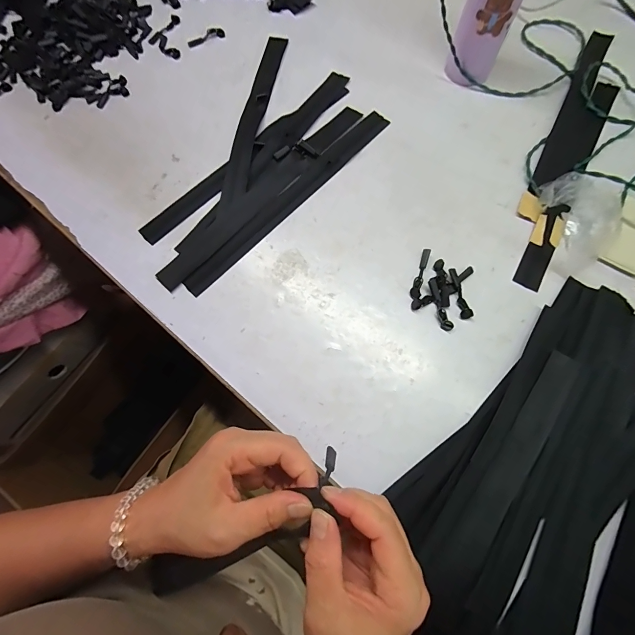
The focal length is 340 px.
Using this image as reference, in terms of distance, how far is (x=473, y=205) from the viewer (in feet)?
1.45

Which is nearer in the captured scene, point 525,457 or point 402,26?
point 525,457

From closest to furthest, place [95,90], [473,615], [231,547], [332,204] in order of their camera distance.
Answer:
[231,547] < [473,615] < [332,204] < [95,90]

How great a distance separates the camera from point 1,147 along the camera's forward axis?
47.8cm

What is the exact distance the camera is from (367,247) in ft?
1.41

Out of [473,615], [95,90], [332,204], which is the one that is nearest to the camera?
[473,615]

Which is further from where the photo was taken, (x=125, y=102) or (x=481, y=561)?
(x=125, y=102)

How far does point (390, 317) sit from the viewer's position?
39.8 cm

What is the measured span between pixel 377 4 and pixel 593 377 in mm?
622

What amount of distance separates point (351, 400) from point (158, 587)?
0.744 feet

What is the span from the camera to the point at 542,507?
33.1 centimetres

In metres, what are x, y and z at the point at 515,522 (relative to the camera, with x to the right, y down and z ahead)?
(0.188, 0.194, 0.325)

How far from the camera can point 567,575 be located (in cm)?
31.7

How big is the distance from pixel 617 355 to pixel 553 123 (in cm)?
31.7

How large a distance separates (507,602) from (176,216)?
544mm

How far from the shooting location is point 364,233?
43.4 centimetres

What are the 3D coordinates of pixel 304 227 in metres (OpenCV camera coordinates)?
(-0.017, -0.114, 0.434)

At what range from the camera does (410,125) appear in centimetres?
48.0

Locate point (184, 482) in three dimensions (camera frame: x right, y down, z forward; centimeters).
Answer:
(-9.3, 11.5, 23.8)

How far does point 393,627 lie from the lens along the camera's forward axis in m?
0.20

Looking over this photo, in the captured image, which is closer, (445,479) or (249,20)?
(445,479)

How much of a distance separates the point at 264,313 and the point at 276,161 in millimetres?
211

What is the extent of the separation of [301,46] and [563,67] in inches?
15.09
